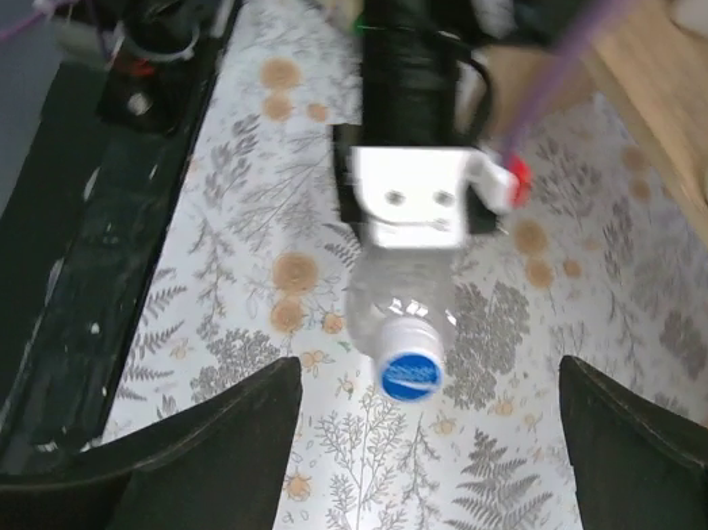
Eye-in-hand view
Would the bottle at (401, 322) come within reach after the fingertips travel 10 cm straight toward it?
Yep.
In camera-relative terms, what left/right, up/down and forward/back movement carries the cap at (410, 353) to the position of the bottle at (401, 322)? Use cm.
0.5 cm left; 1.2 cm up; 1.5 cm forward.
